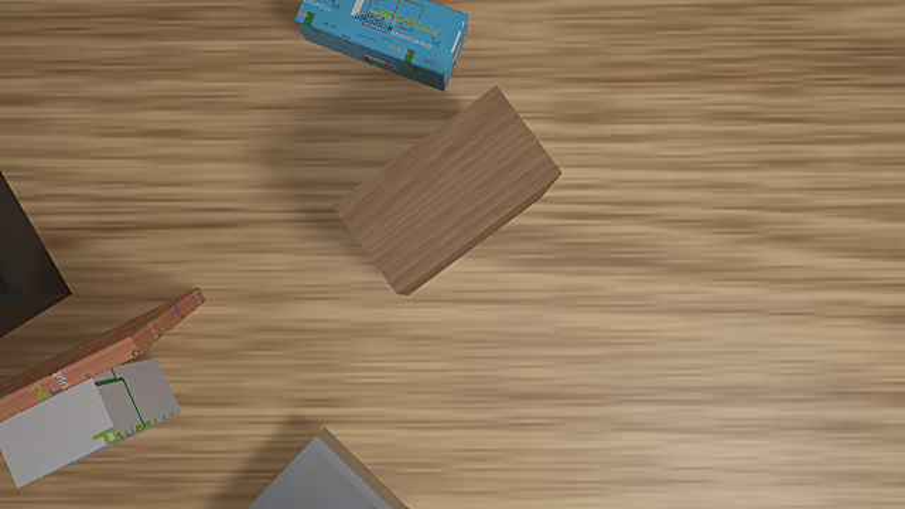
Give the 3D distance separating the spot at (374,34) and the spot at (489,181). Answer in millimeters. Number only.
119

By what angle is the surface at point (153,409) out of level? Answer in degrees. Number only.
90

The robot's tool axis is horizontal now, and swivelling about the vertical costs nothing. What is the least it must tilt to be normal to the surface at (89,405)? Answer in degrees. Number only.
90

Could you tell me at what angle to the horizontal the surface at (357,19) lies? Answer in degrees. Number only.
0

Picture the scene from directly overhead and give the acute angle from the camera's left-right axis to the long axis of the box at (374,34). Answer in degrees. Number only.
21

